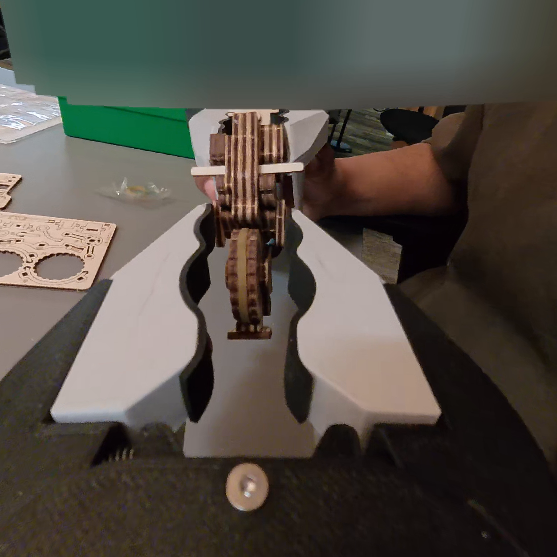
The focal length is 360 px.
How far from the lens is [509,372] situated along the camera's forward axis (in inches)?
8.07

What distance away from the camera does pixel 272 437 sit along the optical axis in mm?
205

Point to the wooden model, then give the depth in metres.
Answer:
(250, 213), 0.126 metres

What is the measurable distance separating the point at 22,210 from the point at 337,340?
33.8cm

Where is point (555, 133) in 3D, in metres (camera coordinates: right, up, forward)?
(0.135, 0.073, 0.179)

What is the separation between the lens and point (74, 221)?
302 millimetres

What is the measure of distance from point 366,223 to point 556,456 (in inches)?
11.28

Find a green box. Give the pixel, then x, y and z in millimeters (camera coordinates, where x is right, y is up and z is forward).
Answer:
[127, 125], at (-200, 202, 436)

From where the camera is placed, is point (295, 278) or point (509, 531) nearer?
point (509, 531)

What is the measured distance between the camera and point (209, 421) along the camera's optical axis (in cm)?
20.2

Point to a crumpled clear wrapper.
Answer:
[134,191]

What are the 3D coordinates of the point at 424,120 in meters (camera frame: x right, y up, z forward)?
(0.871, 0.970, 2.149)

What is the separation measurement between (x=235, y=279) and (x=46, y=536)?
8.1 cm

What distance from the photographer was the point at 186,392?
0.232 feet

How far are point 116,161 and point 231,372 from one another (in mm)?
323

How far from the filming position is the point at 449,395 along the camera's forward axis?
0.235 feet

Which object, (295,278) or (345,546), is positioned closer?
(345,546)

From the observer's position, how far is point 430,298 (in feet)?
0.985

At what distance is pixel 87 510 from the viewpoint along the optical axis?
4.9 centimetres

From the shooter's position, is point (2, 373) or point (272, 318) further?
point (272, 318)
